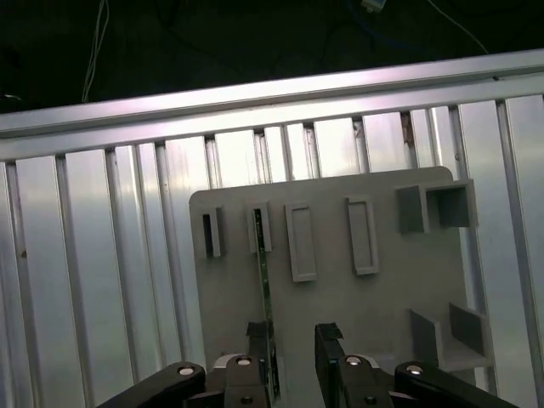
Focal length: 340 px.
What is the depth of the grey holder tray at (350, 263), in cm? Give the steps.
Physical span ≈ 20.5 cm
Opposite edges: (200, 305), (462, 277)
Apparent span = √((462 − 200)² + (305 − 277)²) = 263 px
Distance = focal length × physical span ÷ apparent span = 340 × 20.5 ÷ 263 = 26.5 cm
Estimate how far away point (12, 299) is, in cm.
26.2
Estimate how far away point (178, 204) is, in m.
0.267
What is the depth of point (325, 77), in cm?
27.1
